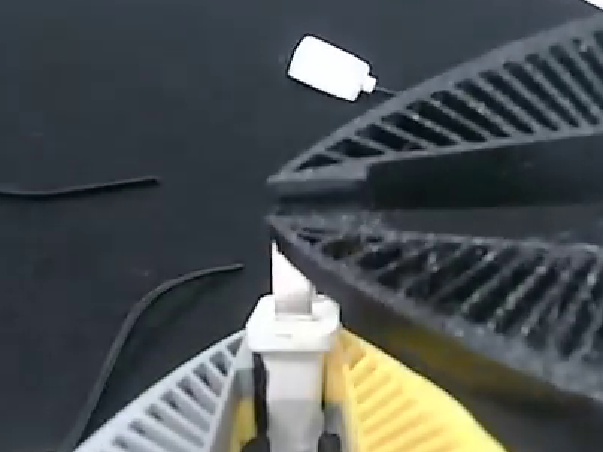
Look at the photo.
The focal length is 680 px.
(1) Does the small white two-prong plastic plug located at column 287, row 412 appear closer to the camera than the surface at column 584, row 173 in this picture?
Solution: no
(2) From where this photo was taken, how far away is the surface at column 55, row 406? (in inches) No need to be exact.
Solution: approx. 11in
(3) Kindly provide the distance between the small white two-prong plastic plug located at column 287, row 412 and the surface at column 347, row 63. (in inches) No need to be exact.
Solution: approx. 15in
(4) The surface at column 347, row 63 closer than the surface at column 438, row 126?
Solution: no
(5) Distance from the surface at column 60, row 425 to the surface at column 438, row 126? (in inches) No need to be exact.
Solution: approx. 9in
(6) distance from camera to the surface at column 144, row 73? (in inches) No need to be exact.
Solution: approx. 18in
